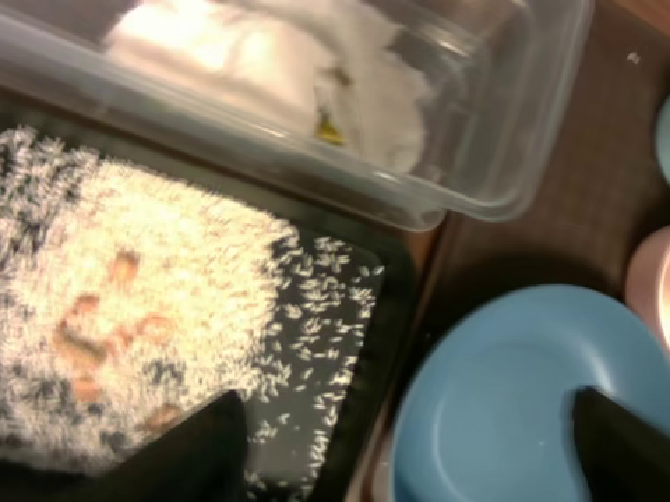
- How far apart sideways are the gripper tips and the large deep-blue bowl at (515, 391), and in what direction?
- Right by 7.6cm
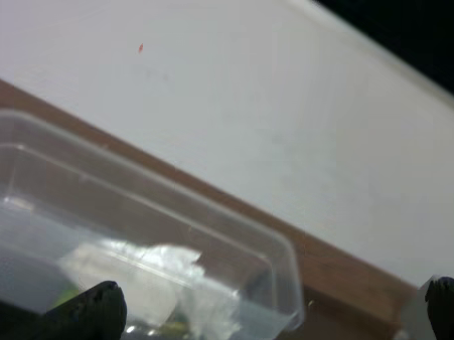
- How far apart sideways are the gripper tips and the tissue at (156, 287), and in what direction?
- Left by 9.9cm
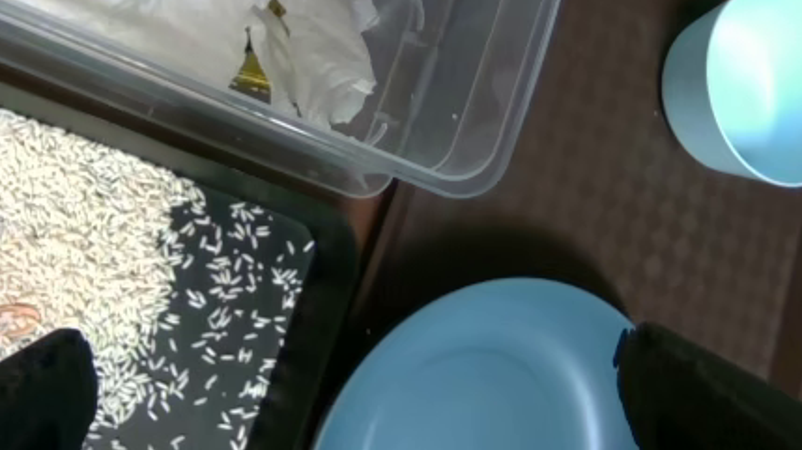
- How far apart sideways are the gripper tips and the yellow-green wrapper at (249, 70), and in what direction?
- Left by 4.1cm
